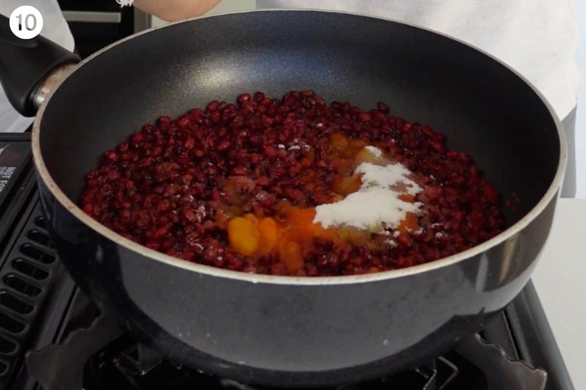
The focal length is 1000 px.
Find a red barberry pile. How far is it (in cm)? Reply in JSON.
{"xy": [274, 173], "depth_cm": 61.6}
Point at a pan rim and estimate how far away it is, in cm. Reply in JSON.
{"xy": [298, 279], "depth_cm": 43.1}
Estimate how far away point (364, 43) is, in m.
0.664
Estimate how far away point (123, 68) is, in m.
0.619
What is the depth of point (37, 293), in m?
0.547
